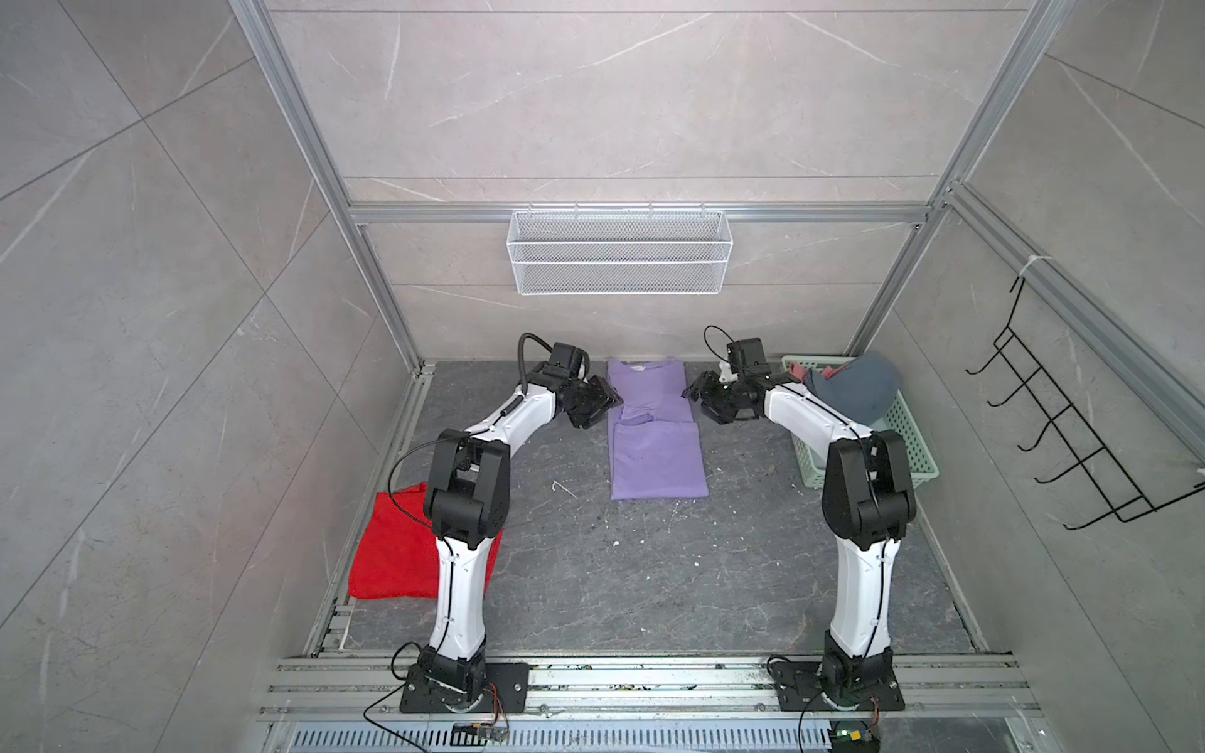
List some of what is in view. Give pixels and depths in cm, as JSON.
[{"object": "black wire hook rack", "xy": [1061, 414], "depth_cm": 68.9}, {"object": "small circuit board", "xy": [462, 733], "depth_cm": 73.6}]
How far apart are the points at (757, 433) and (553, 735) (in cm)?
72.5
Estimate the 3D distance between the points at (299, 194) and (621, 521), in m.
0.864
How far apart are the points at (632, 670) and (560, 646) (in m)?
0.131
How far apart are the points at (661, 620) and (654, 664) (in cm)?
7.2
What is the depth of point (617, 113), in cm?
80.6
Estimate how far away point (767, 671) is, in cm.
75.1
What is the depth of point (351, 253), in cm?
97.4
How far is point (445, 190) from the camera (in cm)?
90.7
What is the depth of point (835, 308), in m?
1.139
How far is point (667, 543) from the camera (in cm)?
91.4
